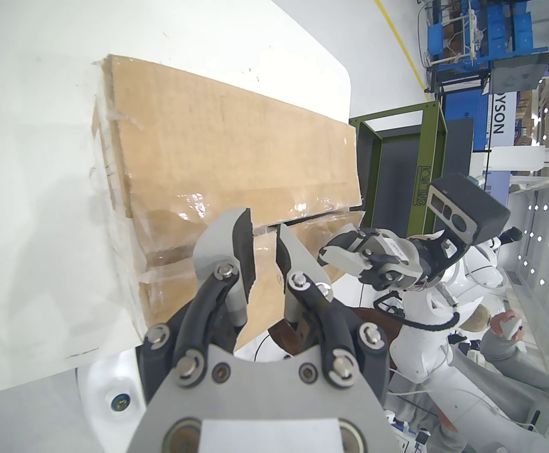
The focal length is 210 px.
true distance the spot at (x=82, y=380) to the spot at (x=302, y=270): 75.1 cm
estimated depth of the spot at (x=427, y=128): 75.6 cm
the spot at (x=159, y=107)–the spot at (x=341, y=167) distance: 23.3 cm
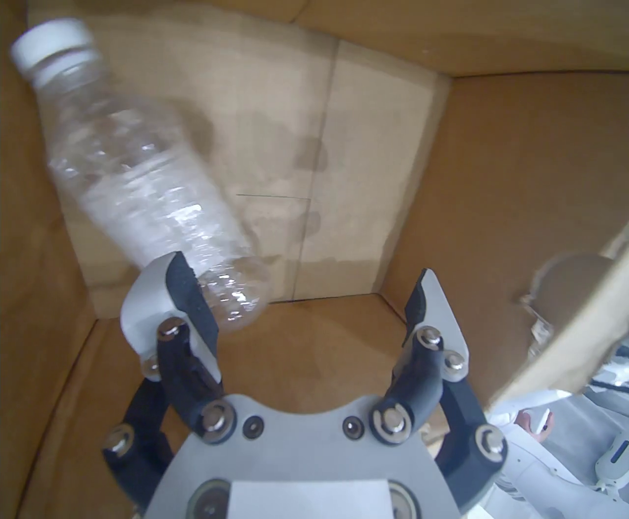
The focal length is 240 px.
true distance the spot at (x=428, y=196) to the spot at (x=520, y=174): 7.7 cm
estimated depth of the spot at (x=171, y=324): 8.0 cm
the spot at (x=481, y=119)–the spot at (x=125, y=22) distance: 25.3 cm
